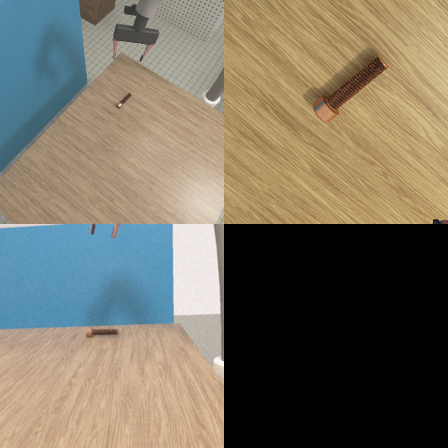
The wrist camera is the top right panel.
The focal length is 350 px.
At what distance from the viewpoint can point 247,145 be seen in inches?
18.92

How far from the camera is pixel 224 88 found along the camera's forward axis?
450 millimetres

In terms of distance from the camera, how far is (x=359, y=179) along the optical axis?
49.0 cm

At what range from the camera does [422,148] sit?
467mm

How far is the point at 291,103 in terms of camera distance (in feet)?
1.485

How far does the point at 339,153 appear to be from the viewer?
0.476 meters

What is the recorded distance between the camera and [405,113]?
0.450 m

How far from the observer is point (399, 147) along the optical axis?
468mm

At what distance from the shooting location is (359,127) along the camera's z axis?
1.510ft
